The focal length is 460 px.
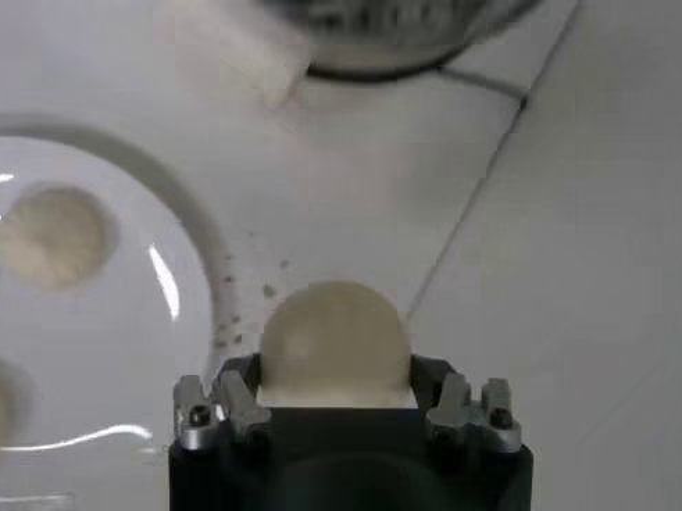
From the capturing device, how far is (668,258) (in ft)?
1.784

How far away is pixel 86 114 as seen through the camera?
40.3cm

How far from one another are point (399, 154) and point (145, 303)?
1.037 feet

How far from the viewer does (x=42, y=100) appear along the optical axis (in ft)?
1.278

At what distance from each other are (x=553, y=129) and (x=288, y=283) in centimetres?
32.6

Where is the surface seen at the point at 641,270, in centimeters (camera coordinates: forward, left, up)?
(53.2, -33.8, -1.7)

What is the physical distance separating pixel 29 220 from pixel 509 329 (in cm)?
47.8

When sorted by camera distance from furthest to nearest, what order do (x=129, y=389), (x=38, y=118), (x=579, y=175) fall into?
(x=579, y=175), (x=129, y=389), (x=38, y=118)

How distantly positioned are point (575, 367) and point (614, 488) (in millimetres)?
178

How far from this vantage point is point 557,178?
0.490m

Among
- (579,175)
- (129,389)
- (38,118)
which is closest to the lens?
(38,118)

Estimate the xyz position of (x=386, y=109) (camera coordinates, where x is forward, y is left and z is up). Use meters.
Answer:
(0.507, -0.050, 0.162)

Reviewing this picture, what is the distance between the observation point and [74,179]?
39.8 cm

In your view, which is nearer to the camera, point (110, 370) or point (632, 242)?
point (110, 370)

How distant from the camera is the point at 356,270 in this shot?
0.521 metres

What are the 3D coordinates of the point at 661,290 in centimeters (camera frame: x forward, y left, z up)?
(54.7, -37.1, -4.1)

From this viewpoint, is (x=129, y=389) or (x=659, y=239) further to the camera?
(x=659, y=239)

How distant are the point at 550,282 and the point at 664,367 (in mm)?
211

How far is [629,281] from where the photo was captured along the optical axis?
0.529 metres

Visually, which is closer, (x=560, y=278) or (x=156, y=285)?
(x=156, y=285)

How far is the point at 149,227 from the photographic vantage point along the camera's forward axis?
1.400ft

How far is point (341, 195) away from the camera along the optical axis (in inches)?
19.75

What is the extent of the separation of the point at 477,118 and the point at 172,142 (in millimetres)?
349
